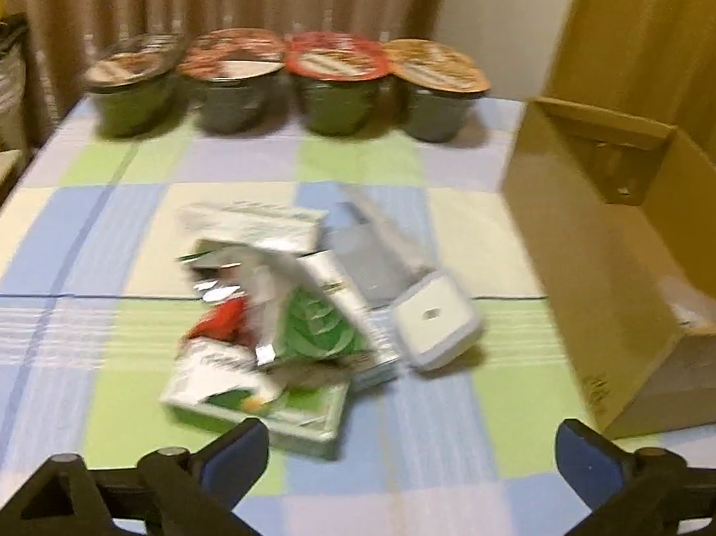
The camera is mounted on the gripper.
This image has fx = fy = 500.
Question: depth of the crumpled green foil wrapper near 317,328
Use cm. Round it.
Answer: I'd estimate 32 centimeters.

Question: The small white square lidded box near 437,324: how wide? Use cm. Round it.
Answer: Maybe 6 centimeters.

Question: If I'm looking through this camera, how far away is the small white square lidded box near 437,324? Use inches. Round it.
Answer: It's 14 inches away.

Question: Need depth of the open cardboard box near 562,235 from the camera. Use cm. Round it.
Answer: I'd say 42 centimeters.

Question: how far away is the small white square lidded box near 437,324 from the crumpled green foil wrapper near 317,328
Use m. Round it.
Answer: Approximately 0.09 meters.

